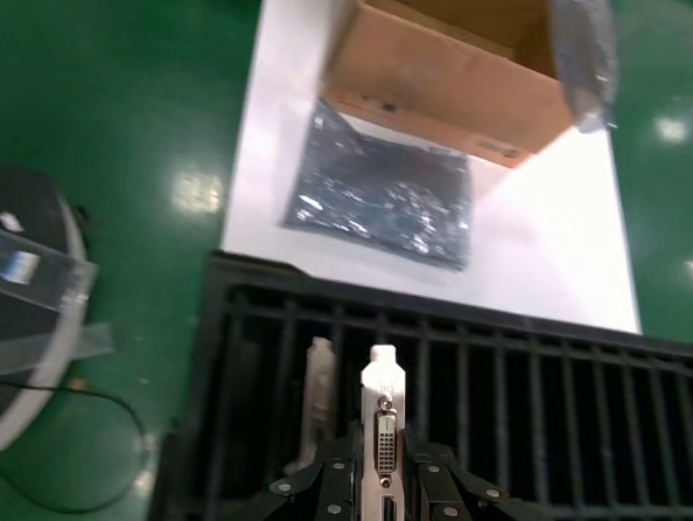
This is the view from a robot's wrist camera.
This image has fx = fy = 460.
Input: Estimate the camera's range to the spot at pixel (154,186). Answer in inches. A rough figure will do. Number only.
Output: 47
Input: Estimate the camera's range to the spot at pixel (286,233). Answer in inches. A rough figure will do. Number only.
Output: 21
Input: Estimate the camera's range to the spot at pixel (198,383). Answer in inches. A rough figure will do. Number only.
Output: 12
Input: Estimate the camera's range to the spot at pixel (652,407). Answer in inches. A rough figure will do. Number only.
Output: 18
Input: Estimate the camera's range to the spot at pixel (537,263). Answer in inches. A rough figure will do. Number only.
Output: 25
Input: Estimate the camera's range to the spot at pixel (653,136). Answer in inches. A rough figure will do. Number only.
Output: 81
